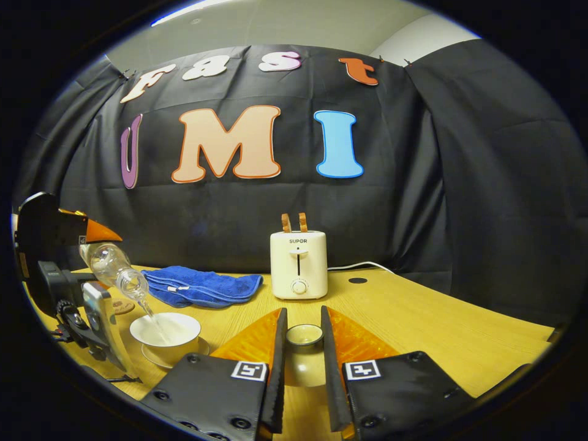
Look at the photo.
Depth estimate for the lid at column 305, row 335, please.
109 mm
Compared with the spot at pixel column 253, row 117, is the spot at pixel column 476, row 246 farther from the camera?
no
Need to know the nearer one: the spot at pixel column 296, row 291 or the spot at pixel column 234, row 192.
the spot at pixel column 296, row 291
